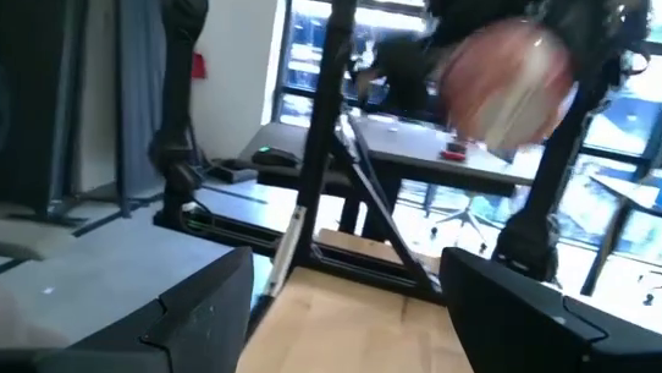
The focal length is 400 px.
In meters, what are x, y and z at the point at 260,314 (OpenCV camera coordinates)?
(-0.097, 0.177, 0.541)

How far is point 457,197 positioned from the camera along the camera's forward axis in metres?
3.506

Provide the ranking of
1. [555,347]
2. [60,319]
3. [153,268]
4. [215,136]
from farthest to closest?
[215,136] > [153,268] > [60,319] > [555,347]

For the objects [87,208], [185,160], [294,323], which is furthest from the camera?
[87,208]

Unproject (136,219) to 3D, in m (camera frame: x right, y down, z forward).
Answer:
(-1.327, 0.224, 2.634)

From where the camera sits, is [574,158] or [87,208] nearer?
[574,158]

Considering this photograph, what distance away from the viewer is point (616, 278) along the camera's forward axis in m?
3.033

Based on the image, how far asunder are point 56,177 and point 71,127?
1.129 ft

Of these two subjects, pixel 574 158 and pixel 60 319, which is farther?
pixel 60 319

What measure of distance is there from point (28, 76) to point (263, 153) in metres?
2.095

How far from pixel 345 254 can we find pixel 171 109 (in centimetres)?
39.5

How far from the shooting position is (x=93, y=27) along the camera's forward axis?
93.95 inches

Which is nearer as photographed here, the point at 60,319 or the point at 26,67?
the point at 60,319

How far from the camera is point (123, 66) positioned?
8.175 feet

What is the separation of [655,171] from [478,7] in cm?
394.9

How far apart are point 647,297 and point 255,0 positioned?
12.234 feet

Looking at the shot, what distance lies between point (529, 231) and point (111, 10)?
2767 millimetres

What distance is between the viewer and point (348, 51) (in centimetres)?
58.0

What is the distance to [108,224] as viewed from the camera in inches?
97.81

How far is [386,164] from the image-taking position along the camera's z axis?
103.4cm

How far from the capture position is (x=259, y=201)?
3233 mm

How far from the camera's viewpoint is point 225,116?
11.800 feet

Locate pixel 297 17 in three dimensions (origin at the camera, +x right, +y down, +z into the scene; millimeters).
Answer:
(-300, -1488, 3504)
